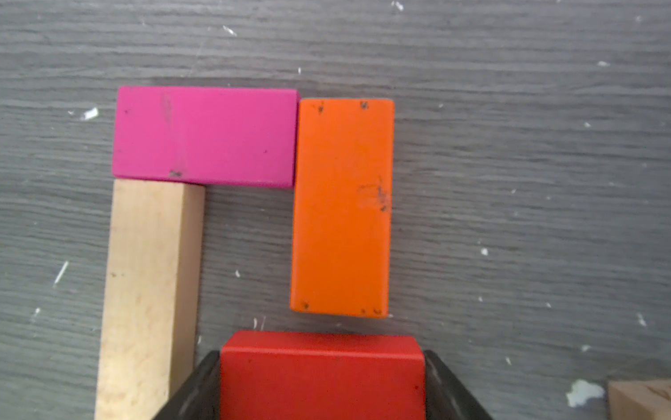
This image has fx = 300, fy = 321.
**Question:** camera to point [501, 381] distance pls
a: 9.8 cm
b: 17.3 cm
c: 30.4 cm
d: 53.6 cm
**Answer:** a: 9.8 cm

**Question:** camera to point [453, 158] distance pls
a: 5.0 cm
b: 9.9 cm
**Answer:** b: 9.9 cm

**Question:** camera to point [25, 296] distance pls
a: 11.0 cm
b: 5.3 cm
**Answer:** a: 11.0 cm

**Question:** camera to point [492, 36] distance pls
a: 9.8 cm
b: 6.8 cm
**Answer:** a: 9.8 cm

